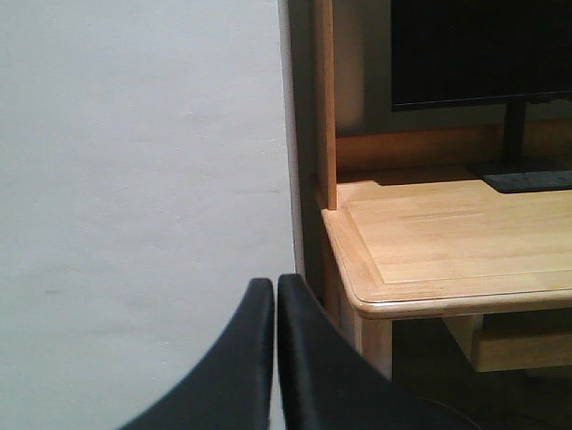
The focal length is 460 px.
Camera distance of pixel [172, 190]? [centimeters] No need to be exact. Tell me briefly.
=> Pixel [172, 190] appears at a camera distance of 81cm.
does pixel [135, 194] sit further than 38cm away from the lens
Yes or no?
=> yes
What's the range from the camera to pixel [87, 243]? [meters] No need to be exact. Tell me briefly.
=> Pixel [87, 243] is at a depth of 0.84m.
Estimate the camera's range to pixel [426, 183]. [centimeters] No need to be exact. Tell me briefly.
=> In this image, the depth of pixel [426, 183] is roughly 94cm.
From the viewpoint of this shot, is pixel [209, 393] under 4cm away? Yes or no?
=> no
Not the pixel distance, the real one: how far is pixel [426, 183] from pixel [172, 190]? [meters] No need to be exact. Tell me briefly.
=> The actual distance between pixel [426, 183] and pixel [172, 190] is close to 0.50m.
